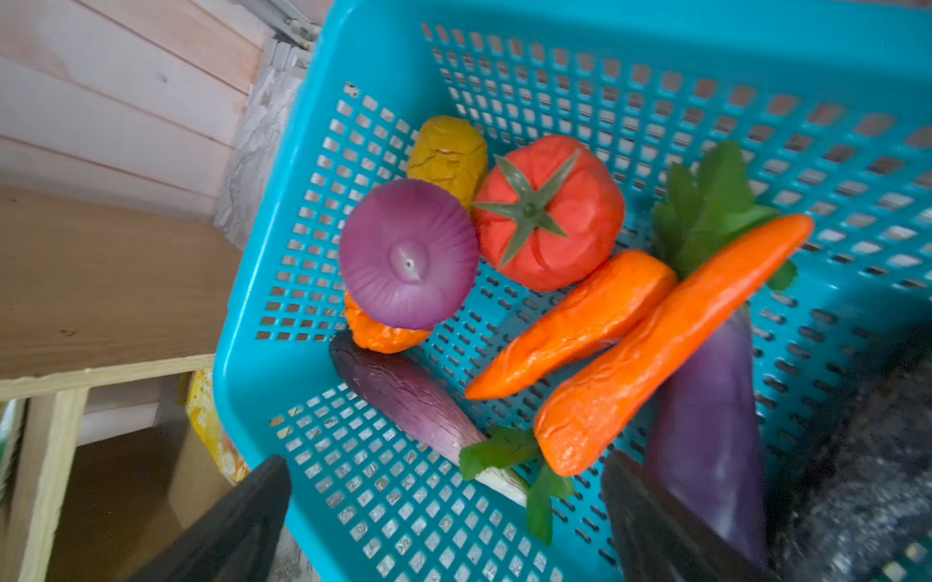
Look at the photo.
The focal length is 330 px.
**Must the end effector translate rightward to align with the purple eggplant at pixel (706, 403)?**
yes

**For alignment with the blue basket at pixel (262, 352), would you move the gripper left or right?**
left

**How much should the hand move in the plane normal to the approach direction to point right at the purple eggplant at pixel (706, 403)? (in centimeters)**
right by 11.8 cm and down by 2.1 cm

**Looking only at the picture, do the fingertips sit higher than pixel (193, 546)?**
yes

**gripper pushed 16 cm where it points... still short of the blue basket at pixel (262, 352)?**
no

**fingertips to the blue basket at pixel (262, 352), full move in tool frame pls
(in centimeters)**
left by 12.2 cm, down by 5.3 cm and forward by 12.1 cm

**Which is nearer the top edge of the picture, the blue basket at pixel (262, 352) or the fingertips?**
the blue basket at pixel (262, 352)

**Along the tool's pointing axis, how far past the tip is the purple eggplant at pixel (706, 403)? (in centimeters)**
4.3 cm

